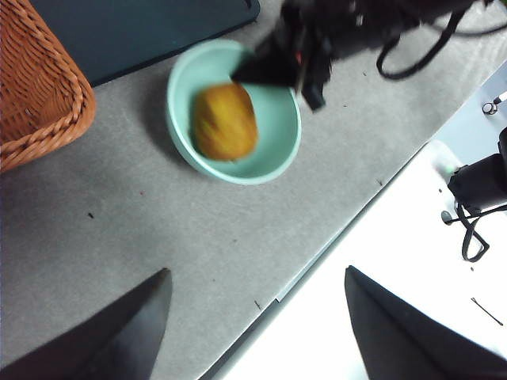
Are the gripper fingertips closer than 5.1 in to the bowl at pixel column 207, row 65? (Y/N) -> N
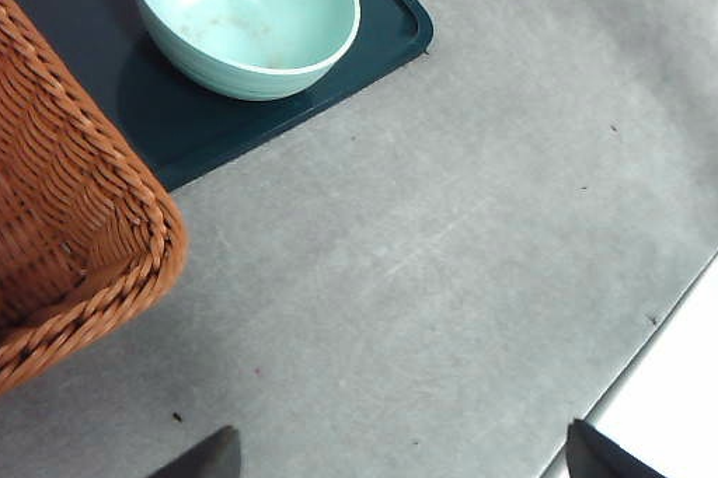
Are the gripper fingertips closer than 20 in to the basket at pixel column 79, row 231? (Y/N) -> Y
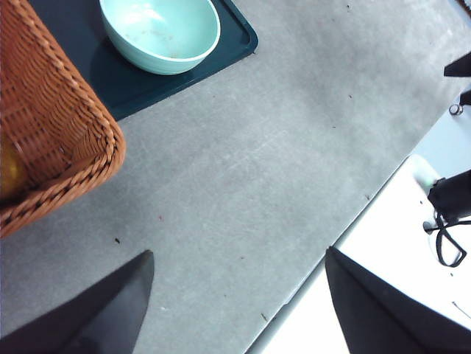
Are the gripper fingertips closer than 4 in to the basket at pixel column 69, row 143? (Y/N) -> N
